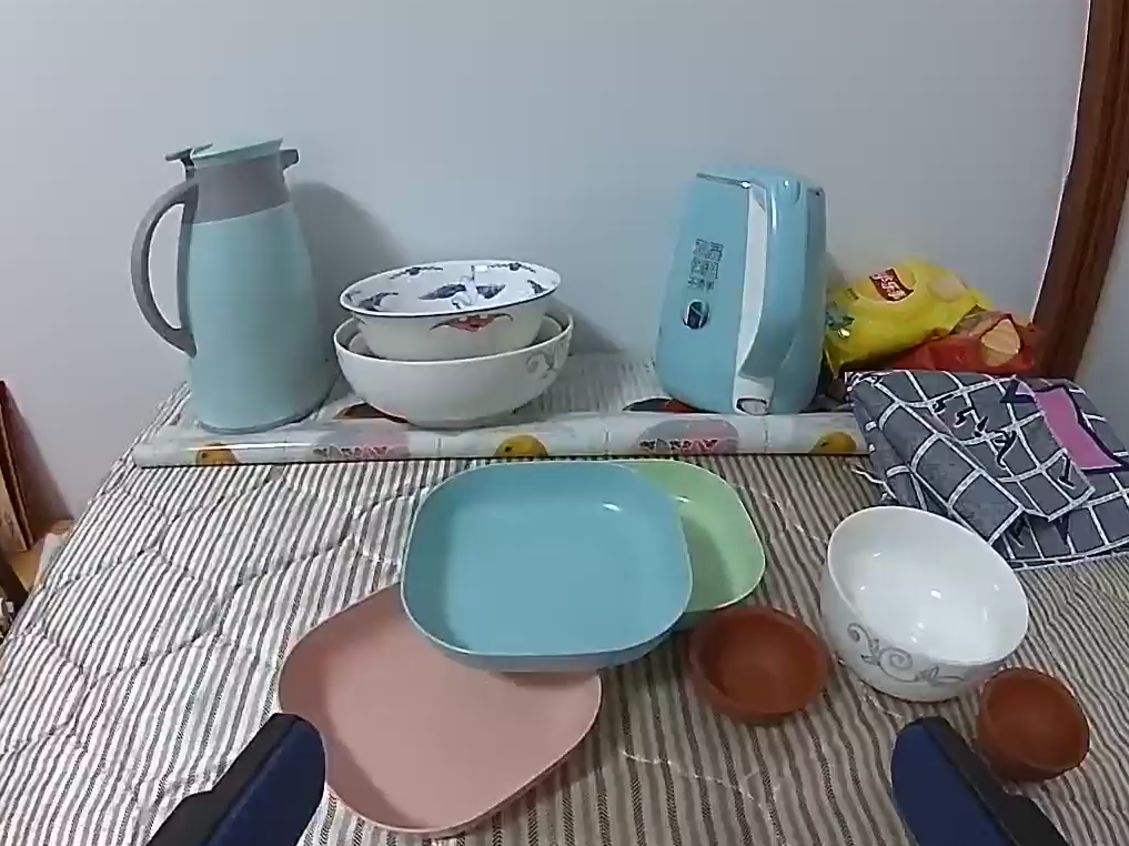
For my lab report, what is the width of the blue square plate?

Roughly 14.5 cm.

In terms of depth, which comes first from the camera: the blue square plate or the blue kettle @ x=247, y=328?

The blue square plate.

